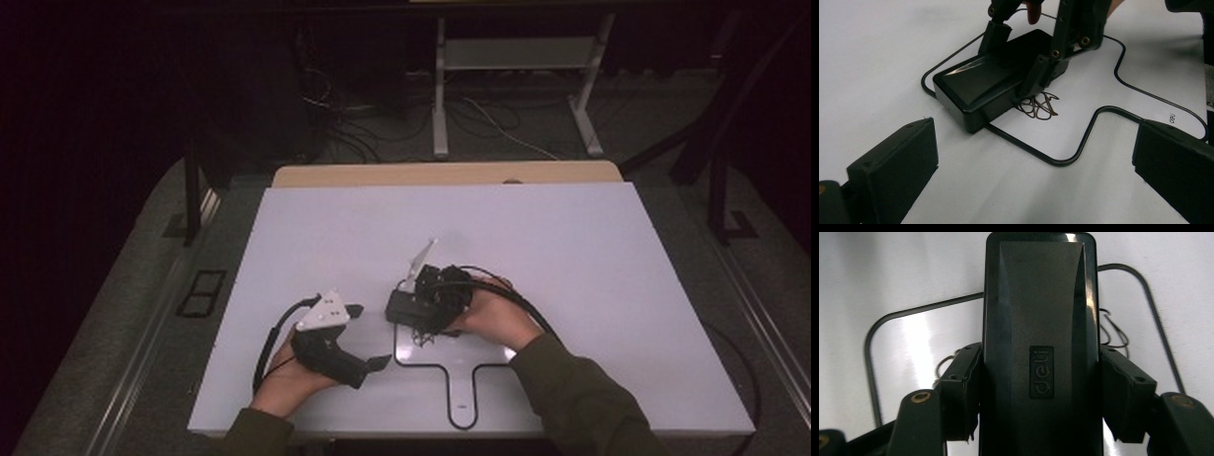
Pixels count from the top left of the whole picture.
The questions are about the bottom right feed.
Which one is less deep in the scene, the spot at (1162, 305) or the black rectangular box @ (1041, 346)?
black rectangular box @ (1041, 346)

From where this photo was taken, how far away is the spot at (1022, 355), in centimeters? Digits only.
7.9

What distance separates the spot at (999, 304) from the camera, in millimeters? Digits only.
81

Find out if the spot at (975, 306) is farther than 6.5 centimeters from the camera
Yep

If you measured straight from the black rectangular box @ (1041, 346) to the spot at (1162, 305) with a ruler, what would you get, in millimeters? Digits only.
98

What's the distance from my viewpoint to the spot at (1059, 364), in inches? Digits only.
3.1

